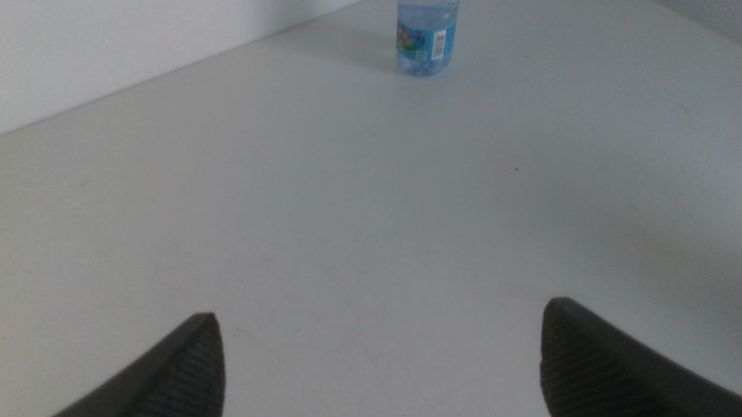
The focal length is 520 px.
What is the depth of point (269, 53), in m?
0.641
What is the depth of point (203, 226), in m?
0.473
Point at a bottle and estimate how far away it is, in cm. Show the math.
Position in the image: (426, 16)
Endpoints: (397, 38), (453, 38)
Apparent span = 453 - 397 = 56 px
Actual span ≈ 6.2 cm
Depth = focal length * actual span / apparent span = 520 * 6.2 / 56 = 57.6 cm
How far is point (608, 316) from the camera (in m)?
0.409
